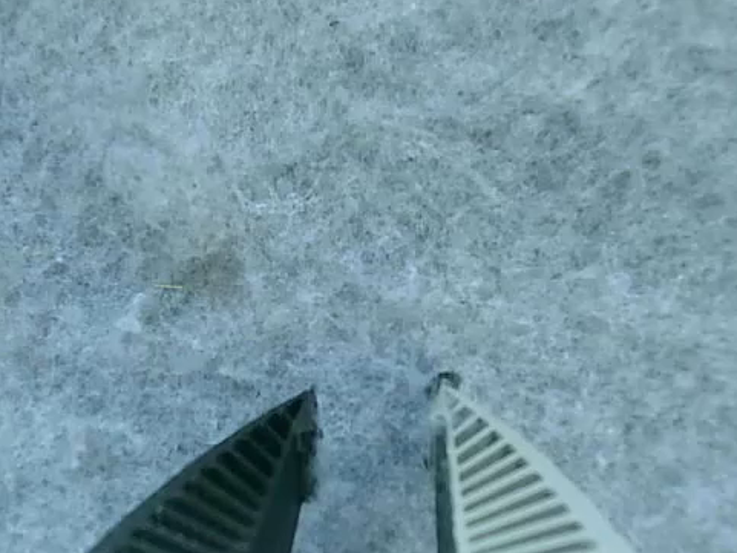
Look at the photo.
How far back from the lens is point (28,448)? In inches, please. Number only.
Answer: 5.5
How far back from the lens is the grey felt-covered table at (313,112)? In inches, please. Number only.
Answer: 5.5
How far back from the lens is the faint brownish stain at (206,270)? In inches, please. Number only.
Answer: 5.5
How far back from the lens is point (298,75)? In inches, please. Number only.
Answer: 5.5
